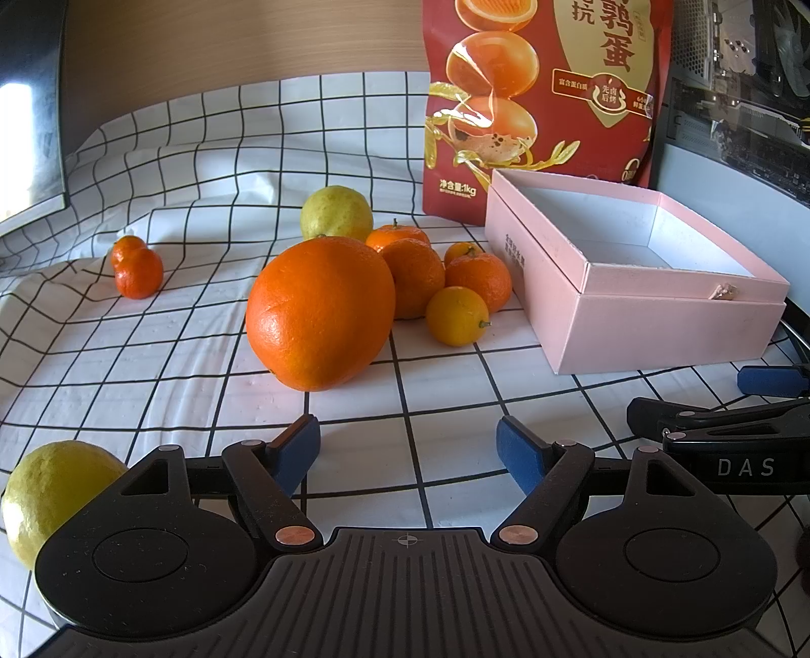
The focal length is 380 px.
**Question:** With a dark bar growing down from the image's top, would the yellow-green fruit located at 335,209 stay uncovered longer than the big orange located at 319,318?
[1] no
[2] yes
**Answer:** 1

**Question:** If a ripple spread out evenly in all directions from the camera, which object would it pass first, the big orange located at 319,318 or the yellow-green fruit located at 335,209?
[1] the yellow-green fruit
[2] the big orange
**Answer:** 2

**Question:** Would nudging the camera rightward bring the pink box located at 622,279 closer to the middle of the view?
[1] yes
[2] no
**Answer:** 1

